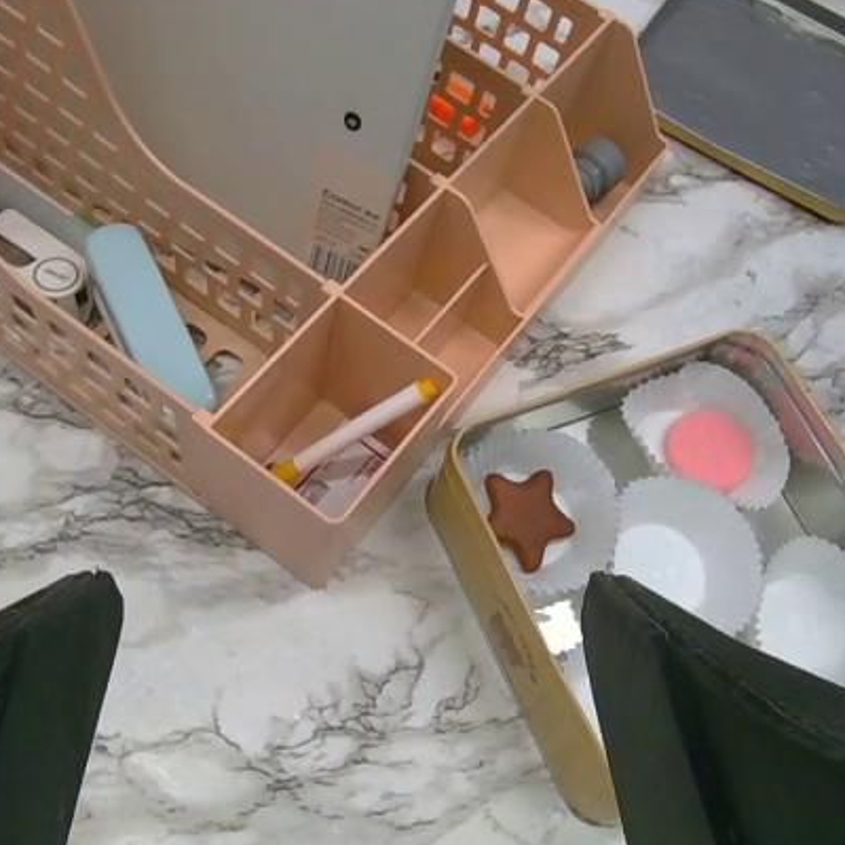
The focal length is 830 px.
The gripper lines up with the golden square tin at column 512, row 668 by moving to the right.
the on-screen vertical direction for getting the brown star cookie at column 531, row 518 to the golden square tin at column 512, row 668 is down
to line up with the gripper, the brown star cookie at column 531, row 518 should go in the frame to the left.
